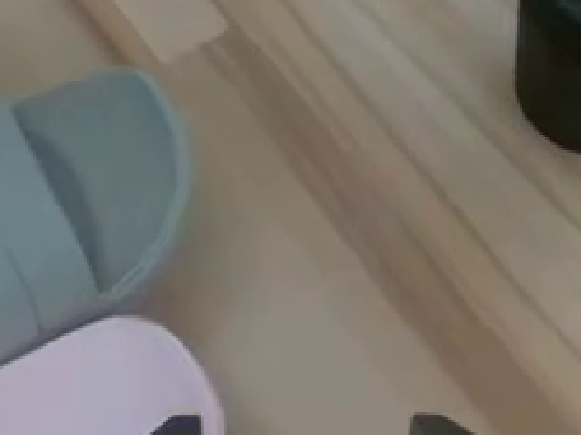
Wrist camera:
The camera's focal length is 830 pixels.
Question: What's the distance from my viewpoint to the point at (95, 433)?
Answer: About 27.4cm

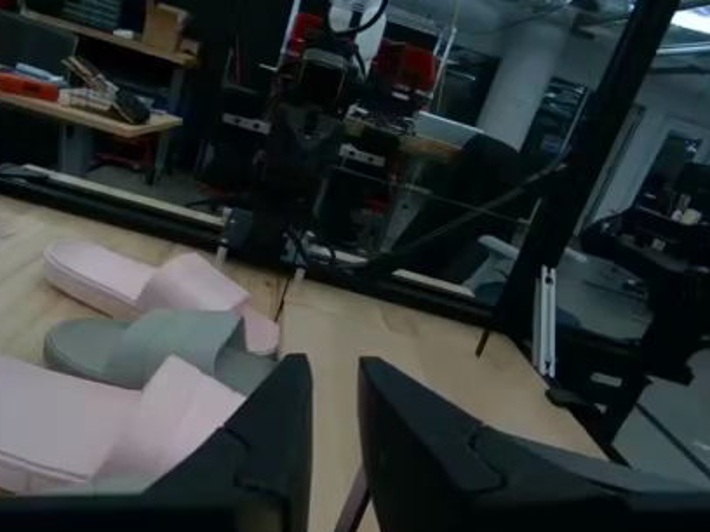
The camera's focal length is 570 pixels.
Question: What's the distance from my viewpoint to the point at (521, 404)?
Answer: About 62.1cm

